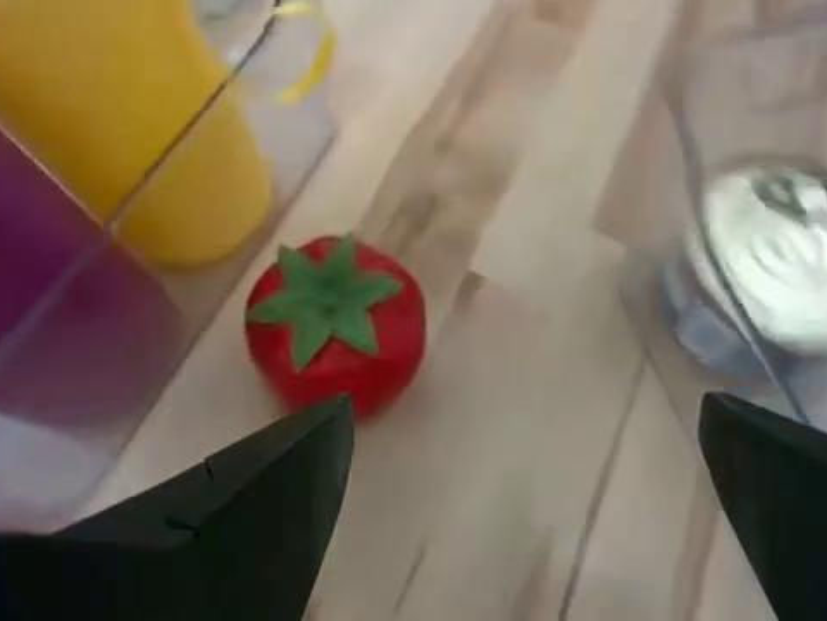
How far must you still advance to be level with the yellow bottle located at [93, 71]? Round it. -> Roughly 3 inches
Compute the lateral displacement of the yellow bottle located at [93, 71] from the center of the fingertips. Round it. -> Left 5 inches
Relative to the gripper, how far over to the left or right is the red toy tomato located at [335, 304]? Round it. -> Left 2 inches
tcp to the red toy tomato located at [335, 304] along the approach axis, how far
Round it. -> Roughly 3 inches
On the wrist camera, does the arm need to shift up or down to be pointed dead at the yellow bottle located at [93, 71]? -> Up
